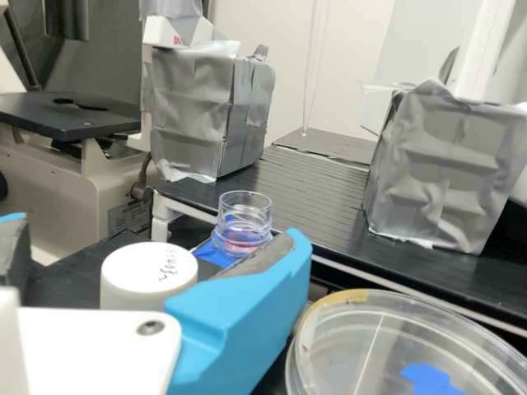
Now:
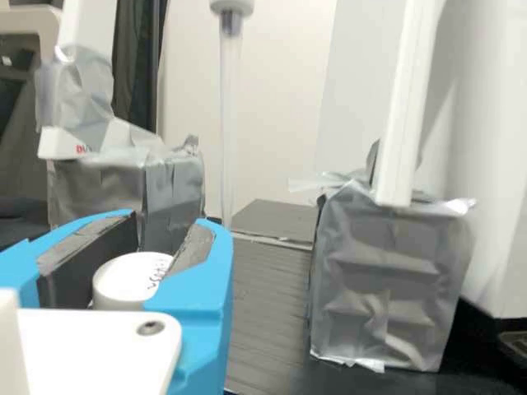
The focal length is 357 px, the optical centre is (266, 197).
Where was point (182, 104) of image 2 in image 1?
[230, 30]
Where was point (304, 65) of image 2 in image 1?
out of view
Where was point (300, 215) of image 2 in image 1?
[347, 142]
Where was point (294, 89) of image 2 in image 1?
[348, 20]
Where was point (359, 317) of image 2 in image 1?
[417, 202]
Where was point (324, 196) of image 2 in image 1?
[399, 94]
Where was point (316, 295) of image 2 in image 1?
[382, 181]
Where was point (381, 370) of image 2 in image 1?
[430, 247]
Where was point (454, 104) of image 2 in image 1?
out of view
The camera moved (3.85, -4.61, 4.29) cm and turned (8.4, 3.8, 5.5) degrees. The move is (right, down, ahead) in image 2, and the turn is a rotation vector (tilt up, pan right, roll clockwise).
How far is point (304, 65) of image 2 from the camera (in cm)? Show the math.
Same point in image 1: out of view, so can't triangulate
Estimated depth ≈ 110.8 cm
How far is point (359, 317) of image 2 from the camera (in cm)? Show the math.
Same point in image 1: (417, 202)
Lens distortion: small
Without the rotation = (417, 202) rotated by (-8.4, -3.8, -5.5) degrees = (393, 241)
Shift in y = 241 - 317 = -76 px
Pixels from centre = 241 - 197 = 44 px
Depth = (focal length × move down - pixels from centre × move ahead) / shift = (357 × (-4.61) - 44 × 4.29) / (-76) = (-1645.77 - 188.76) / (-76) = -1834.53 / (-76) = 24.1 cm
